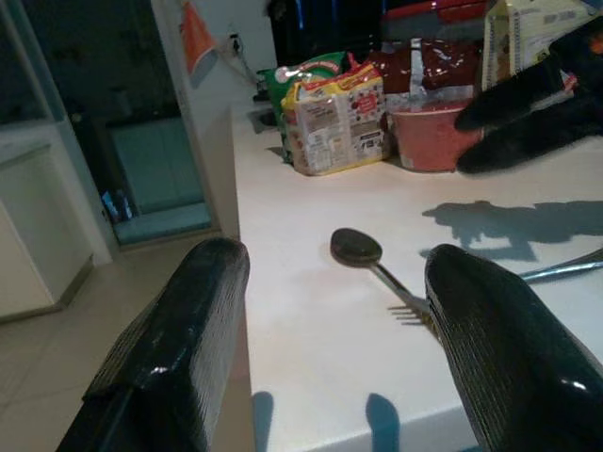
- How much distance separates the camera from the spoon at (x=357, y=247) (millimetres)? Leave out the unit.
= 334
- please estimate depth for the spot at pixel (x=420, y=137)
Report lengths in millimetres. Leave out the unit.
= 492
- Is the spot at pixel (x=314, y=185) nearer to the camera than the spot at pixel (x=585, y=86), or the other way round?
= spot at pixel (x=585, y=86)
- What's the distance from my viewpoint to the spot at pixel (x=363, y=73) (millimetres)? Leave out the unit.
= 563
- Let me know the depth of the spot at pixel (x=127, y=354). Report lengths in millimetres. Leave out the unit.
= 60
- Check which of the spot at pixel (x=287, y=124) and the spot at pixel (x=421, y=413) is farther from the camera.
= spot at pixel (x=287, y=124)
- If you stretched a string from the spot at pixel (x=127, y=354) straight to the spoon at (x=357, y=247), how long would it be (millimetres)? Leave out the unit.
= 284
